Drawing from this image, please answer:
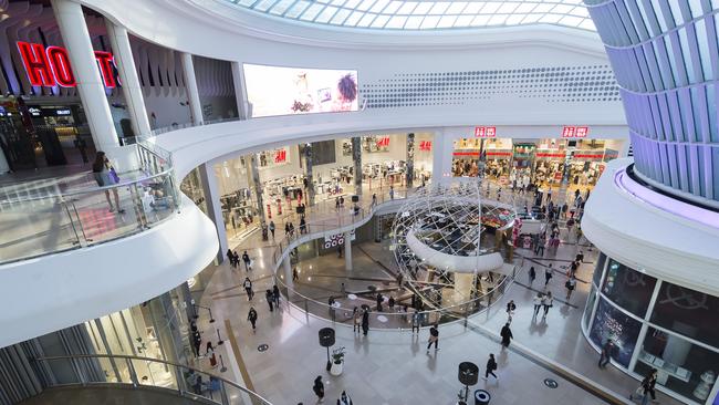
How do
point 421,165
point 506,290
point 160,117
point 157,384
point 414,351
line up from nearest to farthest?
1. point 157,384
2. point 414,351
3. point 506,290
4. point 160,117
5. point 421,165

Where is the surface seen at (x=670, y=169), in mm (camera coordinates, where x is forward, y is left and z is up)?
(10664, -9694, 1016)

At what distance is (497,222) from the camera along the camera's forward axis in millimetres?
22562

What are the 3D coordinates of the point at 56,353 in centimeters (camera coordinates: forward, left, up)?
(711, 628, -314)

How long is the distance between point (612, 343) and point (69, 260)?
45.3 feet

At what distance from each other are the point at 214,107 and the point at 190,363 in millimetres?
16118

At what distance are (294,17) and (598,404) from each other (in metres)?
22.9

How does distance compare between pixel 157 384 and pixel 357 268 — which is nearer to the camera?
pixel 157 384

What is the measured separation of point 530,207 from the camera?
23219 mm

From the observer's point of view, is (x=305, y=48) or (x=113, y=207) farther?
(x=305, y=48)

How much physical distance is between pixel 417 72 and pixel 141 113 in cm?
2041

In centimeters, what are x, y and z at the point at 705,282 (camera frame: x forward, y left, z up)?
(764, -771, -179)

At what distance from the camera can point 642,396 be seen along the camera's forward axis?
372 inches

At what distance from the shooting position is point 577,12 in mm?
23109

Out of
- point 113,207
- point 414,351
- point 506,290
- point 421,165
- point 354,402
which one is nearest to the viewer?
point 113,207

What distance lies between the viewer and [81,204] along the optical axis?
4895mm

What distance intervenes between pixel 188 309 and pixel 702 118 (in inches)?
653

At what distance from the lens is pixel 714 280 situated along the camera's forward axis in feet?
24.5

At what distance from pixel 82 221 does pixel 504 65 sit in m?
27.5

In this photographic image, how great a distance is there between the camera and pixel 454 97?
88.2ft

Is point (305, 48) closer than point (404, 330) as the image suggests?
No

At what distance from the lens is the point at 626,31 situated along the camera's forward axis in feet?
33.0

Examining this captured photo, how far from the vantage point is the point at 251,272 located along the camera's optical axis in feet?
53.7
